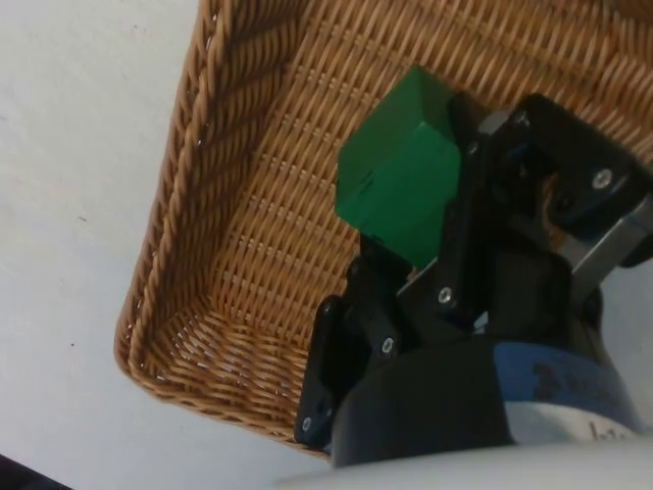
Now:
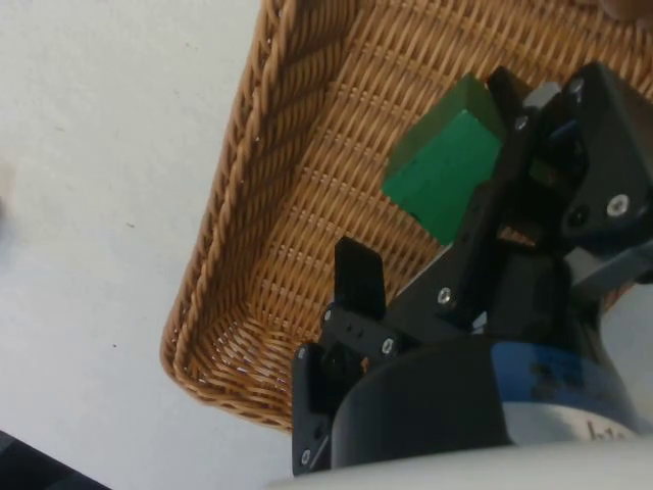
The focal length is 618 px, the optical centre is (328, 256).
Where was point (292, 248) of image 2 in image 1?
[252, 239]
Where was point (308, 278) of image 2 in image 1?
[270, 269]
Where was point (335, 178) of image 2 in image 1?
[294, 165]
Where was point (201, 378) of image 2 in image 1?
[159, 375]
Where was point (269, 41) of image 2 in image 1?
[215, 18]
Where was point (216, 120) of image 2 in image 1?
[169, 105]
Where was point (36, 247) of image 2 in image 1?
out of view
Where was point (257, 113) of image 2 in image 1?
[204, 97]
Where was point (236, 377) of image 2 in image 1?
[196, 373]
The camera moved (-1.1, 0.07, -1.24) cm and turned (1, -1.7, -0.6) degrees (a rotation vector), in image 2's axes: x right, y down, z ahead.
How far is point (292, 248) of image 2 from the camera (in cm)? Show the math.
In image 1: (252, 239)
Lens distortion: small
With the camera's turn undone = (252, 239) rotated by (-1, 1.7, 0.6) degrees = (271, 249)
Parallax in x = 271 − 292 = -21 px
Pixels from centre = 271 − 328 = -57 px
Depth = (focal length × move right − pixels from centre × move ahead) / parallax = (618 × (-1.1) − (-57) × (-1.24)) / (-21) = (-679.8 − 70.68) / (-21) = -750.48 / (-21) = 35.7 cm
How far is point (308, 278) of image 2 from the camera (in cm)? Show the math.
In image 1: (270, 269)
Lens distortion: small
With the camera's turn undone = (270, 269) rotated by (-1, 1.7, 0.6) degrees = (288, 279)
Parallax in x = 288 − 308 = -20 px
Pixels from centre = 288 − 328 = -40 px
Depth = (focal length × move right − pixels from centre × move ahead) / parallax = (618 × (-1.1) − (-40) × (-1.24)) / (-20) = (-679.8 − 49.6) / (-20) = -729.4 / (-20) = 36.5 cm
